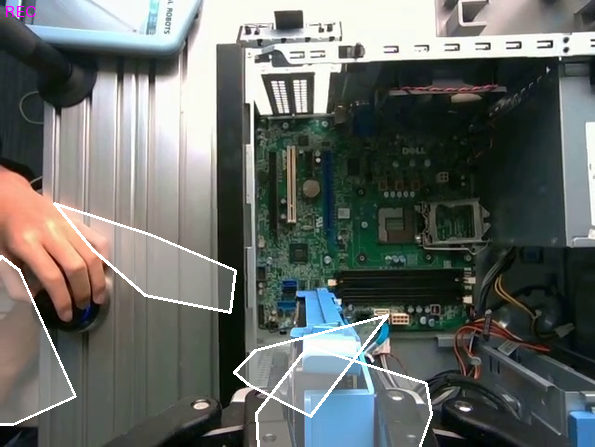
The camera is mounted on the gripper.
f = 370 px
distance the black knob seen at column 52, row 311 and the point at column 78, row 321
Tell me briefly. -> ~2.9 cm
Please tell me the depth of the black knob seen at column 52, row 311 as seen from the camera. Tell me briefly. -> Depth: 39.5 cm.
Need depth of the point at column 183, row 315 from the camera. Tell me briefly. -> 44.2 cm, roughly.
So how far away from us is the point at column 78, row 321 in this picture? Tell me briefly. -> That's 41.1 cm.
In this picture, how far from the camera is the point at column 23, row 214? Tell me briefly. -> It's roughly 40.0 cm from the lens.
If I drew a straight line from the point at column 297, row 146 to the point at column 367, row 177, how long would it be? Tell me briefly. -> Straight line: 8.8 cm.
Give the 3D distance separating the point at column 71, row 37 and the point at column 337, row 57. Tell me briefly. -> Looks like 34.4 cm.
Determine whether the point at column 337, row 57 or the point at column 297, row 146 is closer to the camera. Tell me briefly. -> The closer one is the point at column 337, row 57.
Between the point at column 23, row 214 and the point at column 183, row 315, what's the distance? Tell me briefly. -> Approximately 20.7 cm.
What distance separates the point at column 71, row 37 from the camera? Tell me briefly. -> Close to 42.2 cm.
